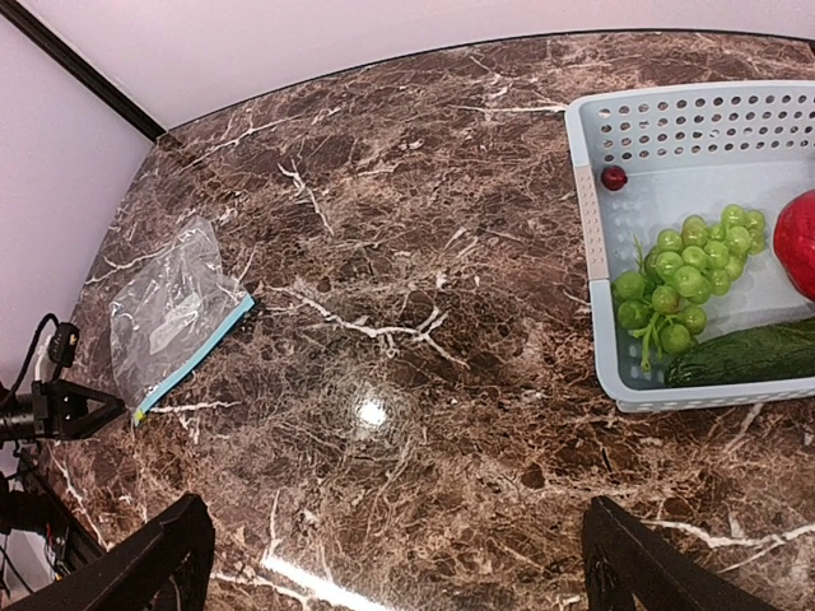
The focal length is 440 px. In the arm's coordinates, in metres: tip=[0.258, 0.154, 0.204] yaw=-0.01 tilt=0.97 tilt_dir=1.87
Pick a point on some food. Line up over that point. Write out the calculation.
Food: pixel (768, 353)
Where the gripper would land: (522, 508)
Gap right in the image ≈ 0.164 m
Gap up in the image ≈ 0.064 m
Image right, in the arm's axes = (cos(yaw), sin(yaw)) = (cos(-0.01), sin(-0.01)) = (1.000, -0.010)
Image up, in the arm's axes = (-sin(yaw), cos(yaw)) = (0.010, 1.000)
Move = gap right · image right + gap up · image up = 0.164 · (1.000, -0.010) + 0.064 · (0.010, 1.000) = (0.165, 0.062) m
New position = tip + move = (0.258, 0.154) + (0.165, 0.062) = (0.423, 0.216) m
Length of the move = √(0.165² + 0.062²) = 0.176 m
Lined up already (within 0.02 m)? 0.176 ≥ 0.02, so no
